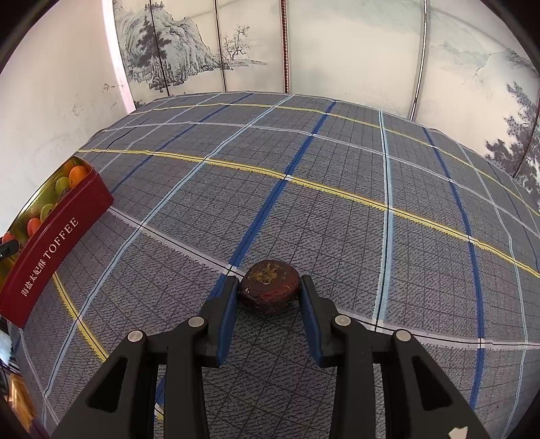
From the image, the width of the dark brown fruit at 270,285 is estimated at 0.03 m.
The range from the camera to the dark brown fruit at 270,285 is 0.10 m.
